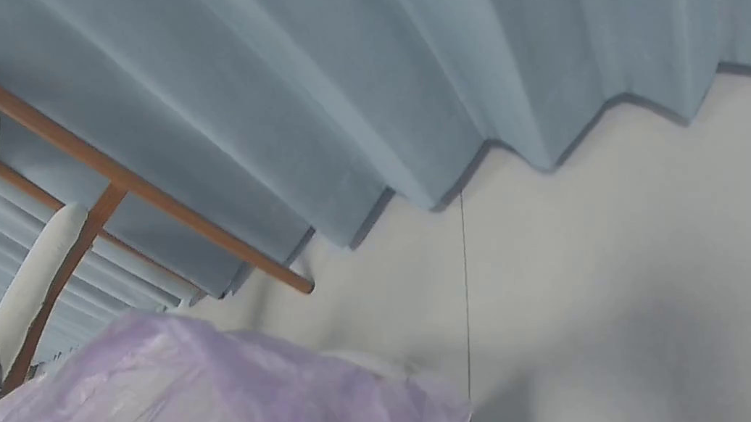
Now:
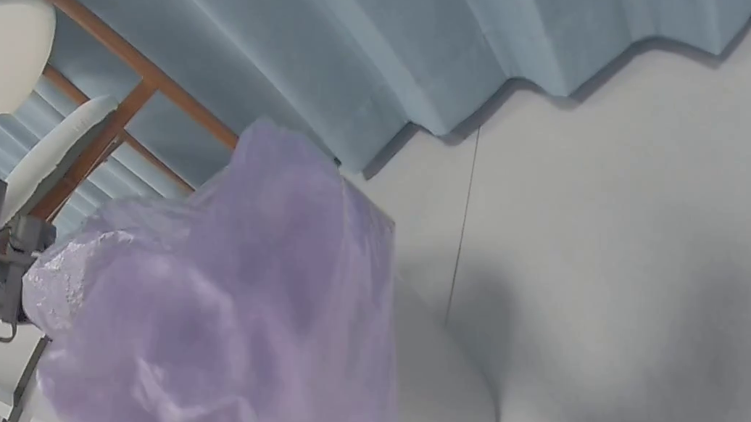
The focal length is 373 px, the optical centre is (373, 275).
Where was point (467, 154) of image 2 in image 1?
[455, 225]
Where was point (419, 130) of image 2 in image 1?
[397, 195]
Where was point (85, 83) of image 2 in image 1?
[37, 174]
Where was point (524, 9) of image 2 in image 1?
[509, 90]
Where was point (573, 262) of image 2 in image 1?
[577, 342]
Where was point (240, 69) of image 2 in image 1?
[207, 151]
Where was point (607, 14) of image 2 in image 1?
[583, 81]
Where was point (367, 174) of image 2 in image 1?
[353, 245]
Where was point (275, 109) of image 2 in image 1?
[248, 185]
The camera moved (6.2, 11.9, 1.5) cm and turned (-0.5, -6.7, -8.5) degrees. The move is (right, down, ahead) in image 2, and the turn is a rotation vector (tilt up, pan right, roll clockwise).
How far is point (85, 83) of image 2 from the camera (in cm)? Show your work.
Match in image 1: (37, 174)
Lens distortion: too large to triangulate
Depth by eye ≈ 61.9 cm
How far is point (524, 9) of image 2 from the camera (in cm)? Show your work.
Match in image 1: (509, 90)
Lens distortion: too large to triangulate
Depth by eye ≈ 36.3 cm
